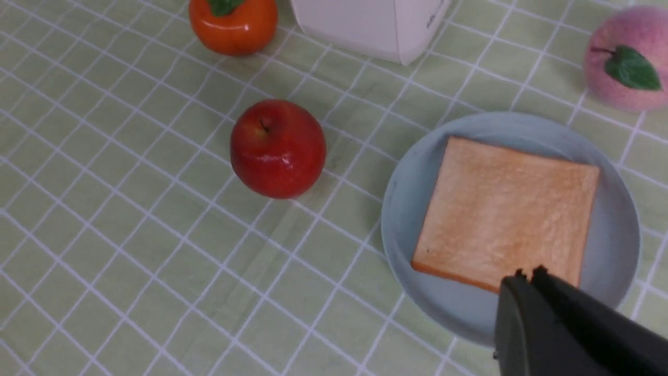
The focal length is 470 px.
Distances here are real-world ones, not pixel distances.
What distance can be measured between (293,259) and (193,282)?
8.9 cm

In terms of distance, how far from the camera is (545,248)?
32.9 cm

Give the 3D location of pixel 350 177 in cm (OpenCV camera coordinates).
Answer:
(0.6, -1.7, 42.3)

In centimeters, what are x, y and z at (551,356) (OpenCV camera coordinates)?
(3.5, 2.7, 8.0)

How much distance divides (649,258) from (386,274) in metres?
0.19

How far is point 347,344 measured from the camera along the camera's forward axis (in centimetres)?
36.1

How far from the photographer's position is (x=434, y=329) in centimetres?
35.4

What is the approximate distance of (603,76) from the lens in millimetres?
367

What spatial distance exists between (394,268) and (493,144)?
0.14m

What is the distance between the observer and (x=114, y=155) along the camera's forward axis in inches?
19.28

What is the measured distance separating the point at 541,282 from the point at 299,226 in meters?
0.32

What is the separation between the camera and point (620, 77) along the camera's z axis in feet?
1.16

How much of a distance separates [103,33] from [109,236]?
0.916ft

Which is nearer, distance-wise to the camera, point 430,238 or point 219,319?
point 430,238

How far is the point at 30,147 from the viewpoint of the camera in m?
0.52

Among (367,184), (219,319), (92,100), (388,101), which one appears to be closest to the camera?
(219,319)

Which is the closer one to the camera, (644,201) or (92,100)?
(644,201)

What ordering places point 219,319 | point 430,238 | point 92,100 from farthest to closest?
point 92,100 → point 219,319 → point 430,238

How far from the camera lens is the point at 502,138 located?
0.40 meters

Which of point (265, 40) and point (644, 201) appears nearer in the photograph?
point (644, 201)

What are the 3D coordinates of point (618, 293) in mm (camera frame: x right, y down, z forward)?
(188, 66, 326)

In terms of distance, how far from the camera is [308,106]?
468 mm

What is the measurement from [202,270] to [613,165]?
35.2 centimetres
